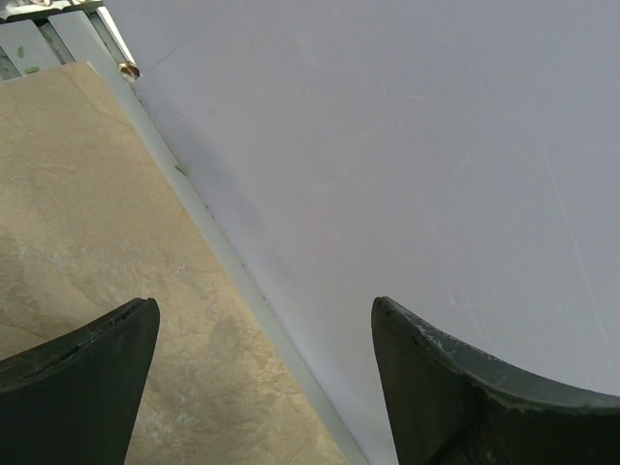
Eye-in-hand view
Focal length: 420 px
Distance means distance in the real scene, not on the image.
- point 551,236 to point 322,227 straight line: 4.1in
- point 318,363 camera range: 11.0in
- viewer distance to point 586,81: 5.6in
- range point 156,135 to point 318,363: 7.0in
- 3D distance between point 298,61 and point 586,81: 4.2in
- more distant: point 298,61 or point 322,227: Point 322,227
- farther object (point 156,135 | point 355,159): Point 156,135
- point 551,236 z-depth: 6.8in
